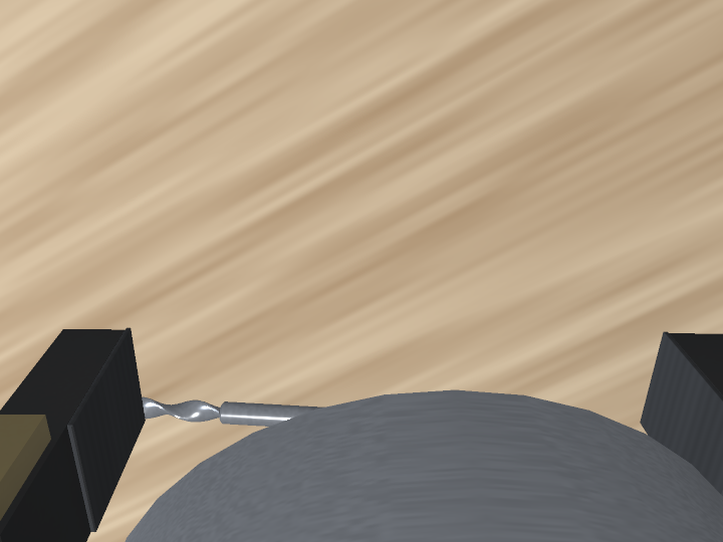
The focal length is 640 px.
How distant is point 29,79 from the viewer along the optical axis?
12.9 centimetres

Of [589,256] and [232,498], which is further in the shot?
[589,256]

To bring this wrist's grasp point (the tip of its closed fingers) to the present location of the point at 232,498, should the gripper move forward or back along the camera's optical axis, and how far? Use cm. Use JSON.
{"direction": "back", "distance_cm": 7.1}

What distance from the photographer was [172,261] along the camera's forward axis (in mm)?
138

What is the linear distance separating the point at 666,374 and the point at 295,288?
0.075 metres

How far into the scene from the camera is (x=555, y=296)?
0.449ft

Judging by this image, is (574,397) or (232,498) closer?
(232,498)

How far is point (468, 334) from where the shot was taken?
0.140 m

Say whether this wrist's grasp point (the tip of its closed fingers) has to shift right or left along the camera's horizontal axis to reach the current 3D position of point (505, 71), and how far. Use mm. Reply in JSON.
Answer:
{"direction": "right", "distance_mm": 21}

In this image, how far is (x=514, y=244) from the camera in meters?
0.134

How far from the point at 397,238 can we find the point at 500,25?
4.6cm

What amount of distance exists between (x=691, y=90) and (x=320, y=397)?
0.099 m

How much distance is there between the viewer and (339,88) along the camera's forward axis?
0.417 feet

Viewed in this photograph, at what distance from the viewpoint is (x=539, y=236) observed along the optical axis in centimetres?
13.3

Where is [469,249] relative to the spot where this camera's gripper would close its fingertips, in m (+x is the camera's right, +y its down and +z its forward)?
(0.016, -0.025, 0.011)

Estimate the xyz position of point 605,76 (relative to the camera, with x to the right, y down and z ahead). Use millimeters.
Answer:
(47, -38, 124)

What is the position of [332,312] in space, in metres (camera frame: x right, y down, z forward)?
(-0.006, 0.009, 0.140)

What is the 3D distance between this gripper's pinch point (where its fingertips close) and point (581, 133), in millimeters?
60

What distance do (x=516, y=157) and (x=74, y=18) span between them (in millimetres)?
91

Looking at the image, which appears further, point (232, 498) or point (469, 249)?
point (469, 249)

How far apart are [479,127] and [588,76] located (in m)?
0.023

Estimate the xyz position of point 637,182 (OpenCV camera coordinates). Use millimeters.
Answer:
(55, -18, 130)

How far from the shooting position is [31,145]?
5.22 inches

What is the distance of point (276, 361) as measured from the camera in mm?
144

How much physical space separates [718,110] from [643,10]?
25 mm
